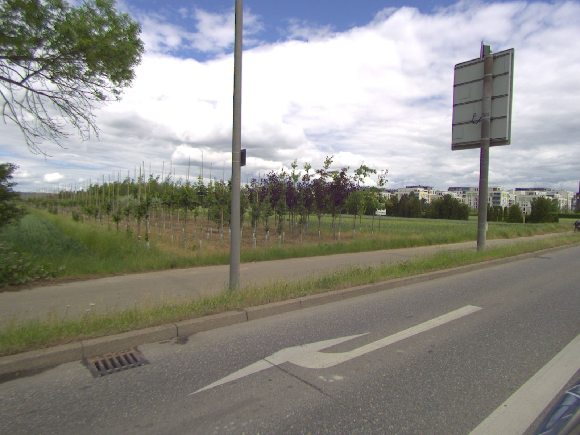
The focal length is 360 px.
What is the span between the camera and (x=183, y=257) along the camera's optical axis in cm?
1256

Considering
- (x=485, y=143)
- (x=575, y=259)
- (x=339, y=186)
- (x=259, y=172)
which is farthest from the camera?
(x=339, y=186)

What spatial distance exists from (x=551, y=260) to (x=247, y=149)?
1099cm

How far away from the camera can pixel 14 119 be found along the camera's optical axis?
8622 millimetres

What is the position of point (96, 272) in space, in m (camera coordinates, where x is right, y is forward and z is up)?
(-5.49, 10.21, -1.49)

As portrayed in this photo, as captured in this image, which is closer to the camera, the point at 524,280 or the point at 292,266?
the point at 524,280

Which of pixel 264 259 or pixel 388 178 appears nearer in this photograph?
pixel 264 259

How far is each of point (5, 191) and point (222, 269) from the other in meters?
6.02

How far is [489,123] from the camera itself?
13.7 metres

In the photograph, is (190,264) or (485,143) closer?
(190,264)

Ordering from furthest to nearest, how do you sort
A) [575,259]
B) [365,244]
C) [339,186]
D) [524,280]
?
[339,186], [365,244], [575,259], [524,280]

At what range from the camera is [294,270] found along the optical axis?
11.6 meters

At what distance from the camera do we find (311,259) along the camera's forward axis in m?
14.6

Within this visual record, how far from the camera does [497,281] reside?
8.12m

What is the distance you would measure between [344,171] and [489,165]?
14.7 meters

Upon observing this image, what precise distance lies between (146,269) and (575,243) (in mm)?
19331

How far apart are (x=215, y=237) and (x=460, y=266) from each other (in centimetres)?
1869

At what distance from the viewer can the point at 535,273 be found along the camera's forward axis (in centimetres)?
929

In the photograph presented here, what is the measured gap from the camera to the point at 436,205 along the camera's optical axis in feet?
247

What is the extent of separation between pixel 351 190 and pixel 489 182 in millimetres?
14015

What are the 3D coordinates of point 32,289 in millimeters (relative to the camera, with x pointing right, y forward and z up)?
(-5803, 8083, -1552)

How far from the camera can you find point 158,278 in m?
9.78

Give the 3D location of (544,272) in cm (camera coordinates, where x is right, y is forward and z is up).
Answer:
(664, 942, -138)
